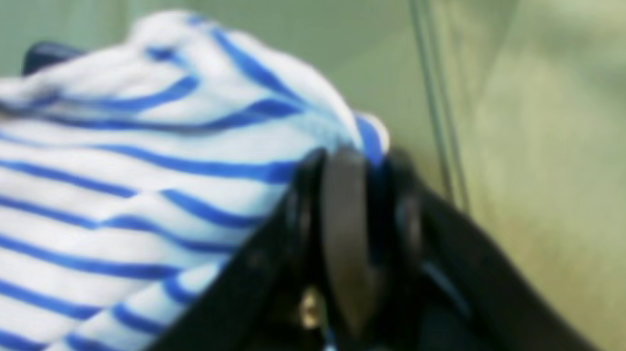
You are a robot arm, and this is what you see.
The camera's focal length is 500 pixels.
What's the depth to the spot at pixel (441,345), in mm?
84 millimetres or so.
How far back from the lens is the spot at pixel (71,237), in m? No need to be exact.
Around 0.20 metres.
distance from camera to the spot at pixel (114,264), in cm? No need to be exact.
I'd say 19 centimetres.
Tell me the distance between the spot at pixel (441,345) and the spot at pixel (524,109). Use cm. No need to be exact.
About 16 centimetres, straight-line.
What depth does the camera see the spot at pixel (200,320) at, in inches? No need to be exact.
3 inches from the camera.
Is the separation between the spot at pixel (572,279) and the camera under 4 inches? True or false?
False
